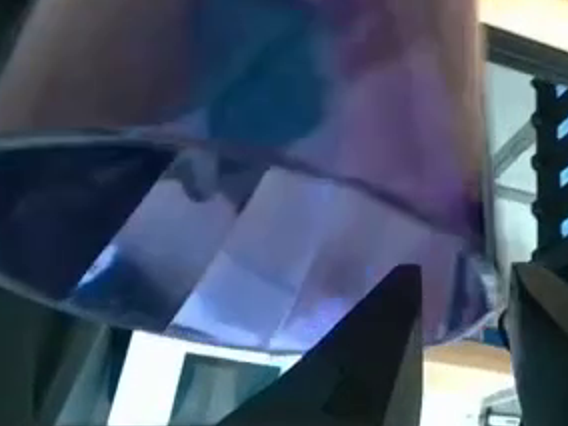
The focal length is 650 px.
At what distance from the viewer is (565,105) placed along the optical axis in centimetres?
47.2

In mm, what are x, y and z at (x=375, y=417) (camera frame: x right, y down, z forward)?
(8, 19, 60)

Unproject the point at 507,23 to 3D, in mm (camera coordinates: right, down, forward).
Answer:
(95, -81, 260)

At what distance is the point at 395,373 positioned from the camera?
67 mm

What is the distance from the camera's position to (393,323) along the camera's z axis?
0.261 ft

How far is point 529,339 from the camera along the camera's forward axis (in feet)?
0.287

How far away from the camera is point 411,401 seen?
81 millimetres

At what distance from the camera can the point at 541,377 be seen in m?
0.083

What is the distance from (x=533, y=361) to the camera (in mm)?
86

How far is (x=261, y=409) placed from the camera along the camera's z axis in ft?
0.206

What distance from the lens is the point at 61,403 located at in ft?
2.536
